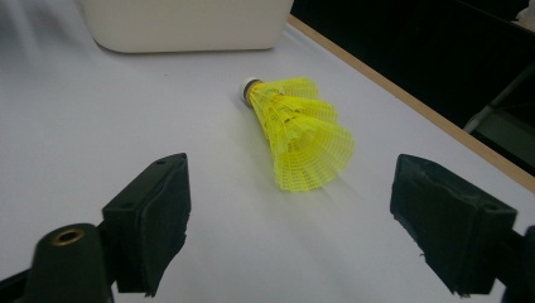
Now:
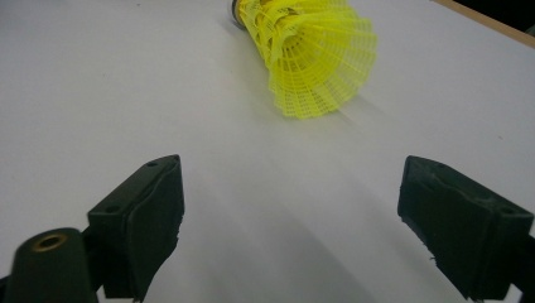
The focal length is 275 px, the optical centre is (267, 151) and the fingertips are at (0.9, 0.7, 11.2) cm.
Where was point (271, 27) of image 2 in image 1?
[278, 122]
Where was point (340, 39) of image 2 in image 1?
[327, 135]
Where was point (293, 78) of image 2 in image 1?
[289, 158]
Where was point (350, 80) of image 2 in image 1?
[332, 165]
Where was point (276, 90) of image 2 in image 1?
[278, 169]
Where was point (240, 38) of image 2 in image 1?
[247, 115]
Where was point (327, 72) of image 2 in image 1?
[315, 156]
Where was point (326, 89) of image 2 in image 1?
[313, 169]
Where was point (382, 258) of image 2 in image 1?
out of view
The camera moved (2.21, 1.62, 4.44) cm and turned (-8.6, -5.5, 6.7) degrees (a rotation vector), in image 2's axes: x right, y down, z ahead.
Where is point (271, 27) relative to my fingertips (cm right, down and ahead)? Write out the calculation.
In image 1: (278, 122)
Lens distortion: small
Corrected for the turn = (278, 122) rotated by (8.6, 5.5, -6.7) degrees = (299, 76)
Disparity in y = 76 - 27 = 49 px
Pixels from centre = 76 - 151 = -75 px
Depth = (focal length * move down - pixels from centre * move ahead) / disparity = (275 * 1.62 - (-75) * 4.44) / 49 = (445.5 - (-333)) / 49 = 778.5 / 49 = 15.9 cm
Right of the camera = (x - centre x) * depth / focal length = (271 - 267) * 15.9 / 275 = 0.2 cm
Down from the camera = (y - centre y) * depth / focal length = (27 - 151) * 15.9 / 275 = -7.2 cm
From the fingertips = (right, down, depth) - fingertips = (0.2, -7.2, 15.9) - (0.9, 0.7, 11.2) = (-0.7, -7.9, 4.7) cm
Between the fingers? no
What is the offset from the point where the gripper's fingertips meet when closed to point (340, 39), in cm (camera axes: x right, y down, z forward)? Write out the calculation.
In image 1: (327, 135)
Lens distortion: small
Corrected for the turn = (327, 135) rotated by (8.6, 5.5, -6.7) degrees = (352, 83)
Disparity in y = 83 - 39 = 44 px
Pixels from centre = 83 - 151 = -68 px
Depth = (focal length * move down - pixels from centre * move ahead) / disparity = (275 * 1.62 - (-68) * 4.44) / 44 = (445.5 - (-301.92)) / 44 = 747.42 / 44 = 17.0 cm
Right of the camera = (x - centre x) * depth / focal length = (340 - 267) * 17.0 / 275 = 4.5 cm
Down from the camera = (y - centre y) * depth / focal length = (39 - 151) * 17.0 / 275 = -6.9 cm
From the fingertips = (right, down, depth) - fingertips = (4.5, -6.9, 17.0) - (0.9, 0.7, 11.2) = (3.6, -7.6, 5.8) cm
Between the fingers? no
